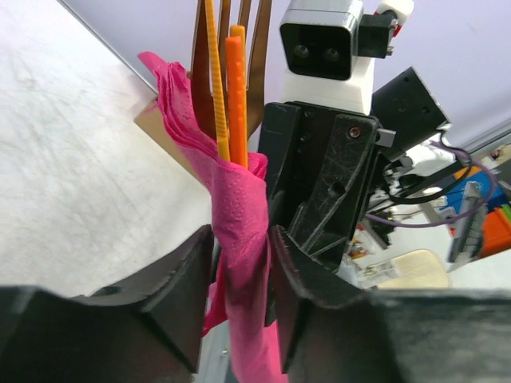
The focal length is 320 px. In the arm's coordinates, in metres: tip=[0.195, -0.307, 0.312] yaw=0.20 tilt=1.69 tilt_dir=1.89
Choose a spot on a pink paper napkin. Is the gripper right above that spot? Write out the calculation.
Pink paper napkin: pixel (236, 187)
Spot straight below the gripper: (20, 379)
Gap right in the picture ≈ -0.033 m, after correcting for the viewing angle (in raw pixels, the point is right of the landing spot)
Gap up in the picture ≈ -0.023 m, after correcting for the viewing angle (in raw pixels, the point is above the landing spot)
Picture right, in the arm's axes = (cos(yaw), sin(yaw)) = (cos(0.20), sin(0.20)) = (0.980, 0.199)
Picture up, in the arm's axes = (-sin(yaw), cos(yaw)) = (-0.199, 0.980)
Move = gap right × picture right + gap up × picture up = -0.033 × (0.980, 0.199) + (-0.023) × (-0.199, 0.980) = (-0.028, -0.029) m
Target = tip + move = (0.195, -0.307) + (-0.028, -0.029) = (0.167, -0.336) m
Distance to move = √((-0.028)² + (-0.029)²) = 0.040 m
Lined up (within 0.02 m)? 0.040 ≥ 0.02, so no
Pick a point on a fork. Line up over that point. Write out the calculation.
Fork: pixel (201, 92)
Spot straight below the gripper: (20, 379)
Gap right in the picture ≈ -0.058 m, after correcting for the viewing angle (in raw pixels, the point is right of the landing spot)
Gap up in the picture ≈ -0.004 m
Picture right, in the arm's axes = (cos(yaw), sin(yaw)) = (cos(0.20), sin(0.20)) = (0.980, 0.199)
Picture up, in the arm's axes = (-sin(yaw), cos(yaw)) = (-0.199, 0.980)
Move = gap right × picture right + gap up × picture up = -0.058 × (0.980, 0.199) + (-0.004) × (-0.199, 0.980) = (-0.056, -0.015) m
Target = tip + move = (0.195, -0.307) + (-0.056, -0.015) = (0.139, -0.322) m
Distance to move = √((-0.056)² + (-0.015)²) = 0.058 m
Lined up to begin with (within 0.02 m)? 0.058 ≥ 0.02, so no
